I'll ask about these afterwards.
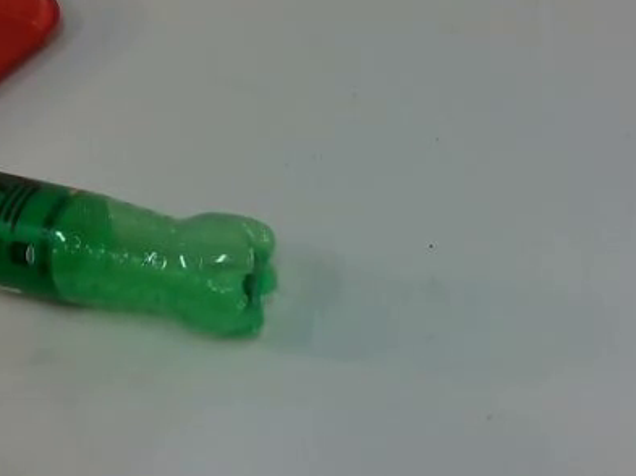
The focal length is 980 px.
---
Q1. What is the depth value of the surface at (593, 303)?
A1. roughly 50 cm

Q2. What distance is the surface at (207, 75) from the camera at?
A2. roughly 64 cm

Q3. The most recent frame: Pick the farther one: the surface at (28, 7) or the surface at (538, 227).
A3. the surface at (28, 7)

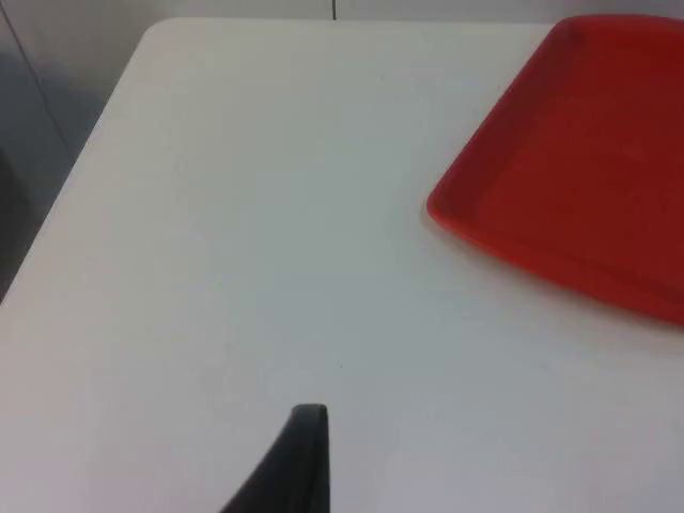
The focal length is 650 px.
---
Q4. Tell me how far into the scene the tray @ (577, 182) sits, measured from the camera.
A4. roughly 56 cm

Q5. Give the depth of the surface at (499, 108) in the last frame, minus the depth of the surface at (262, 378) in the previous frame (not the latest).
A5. 13 cm

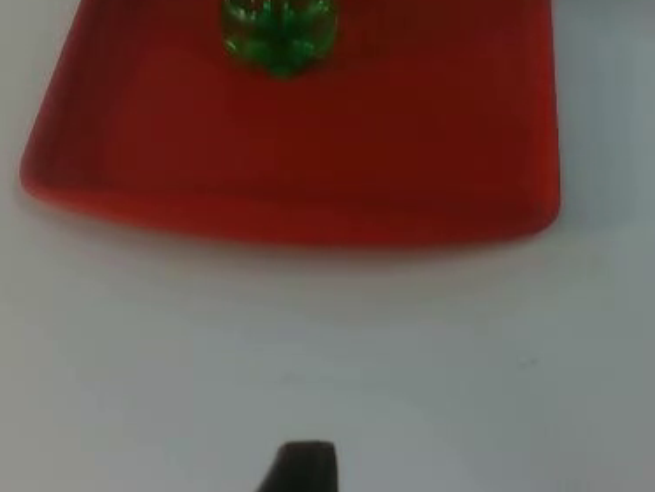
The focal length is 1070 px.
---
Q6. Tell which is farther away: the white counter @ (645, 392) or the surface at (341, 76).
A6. the surface at (341, 76)

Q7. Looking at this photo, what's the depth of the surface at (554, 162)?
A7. roughly 52 cm

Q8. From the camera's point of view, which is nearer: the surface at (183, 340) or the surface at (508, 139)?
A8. the surface at (183, 340)

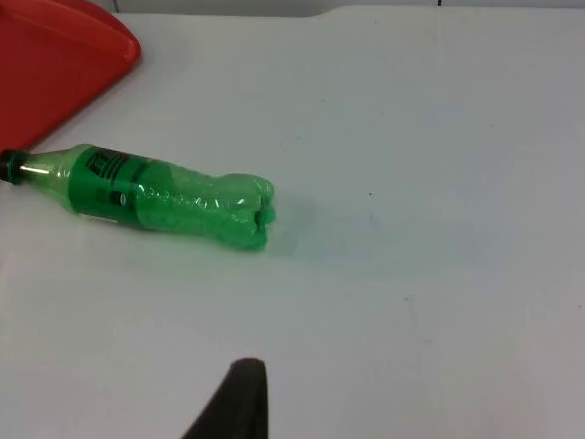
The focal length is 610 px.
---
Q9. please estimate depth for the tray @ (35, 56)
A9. roughly 68 cm

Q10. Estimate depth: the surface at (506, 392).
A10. roughly 40 cm

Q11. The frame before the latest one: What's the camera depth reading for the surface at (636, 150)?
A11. roughly 54 cm

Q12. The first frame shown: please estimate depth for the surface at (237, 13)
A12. roughly 69 cm

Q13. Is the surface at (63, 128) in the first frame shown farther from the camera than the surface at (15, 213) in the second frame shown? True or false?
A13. false

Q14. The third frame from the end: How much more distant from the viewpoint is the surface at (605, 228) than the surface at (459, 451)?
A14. roughly 11 cm

